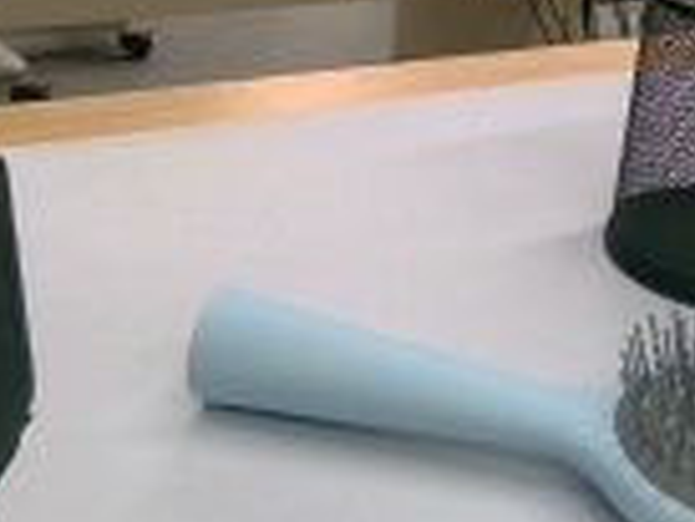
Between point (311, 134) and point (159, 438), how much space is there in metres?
0.204

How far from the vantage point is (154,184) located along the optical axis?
0.422m

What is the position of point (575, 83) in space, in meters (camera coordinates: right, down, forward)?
(0.114, -0.089, 0.537)

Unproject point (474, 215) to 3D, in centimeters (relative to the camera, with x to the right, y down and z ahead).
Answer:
(4.8, -1.7, 40.9)

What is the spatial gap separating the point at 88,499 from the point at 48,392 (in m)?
0.044

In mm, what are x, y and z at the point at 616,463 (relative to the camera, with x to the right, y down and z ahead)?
(64, 47, 263)

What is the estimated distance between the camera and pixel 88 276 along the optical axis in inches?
14.26

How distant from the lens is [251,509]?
27.2cm

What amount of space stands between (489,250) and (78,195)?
151 mm

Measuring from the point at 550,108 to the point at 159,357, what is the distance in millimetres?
251

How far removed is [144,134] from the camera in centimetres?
46.1

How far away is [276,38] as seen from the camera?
2.363 metres

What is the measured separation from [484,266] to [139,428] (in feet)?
0.442

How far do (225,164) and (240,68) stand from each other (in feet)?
6.014

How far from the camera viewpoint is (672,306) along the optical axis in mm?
356

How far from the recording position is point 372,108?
494 mm

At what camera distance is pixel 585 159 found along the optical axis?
456 mm

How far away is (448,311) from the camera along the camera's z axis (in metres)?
0.351
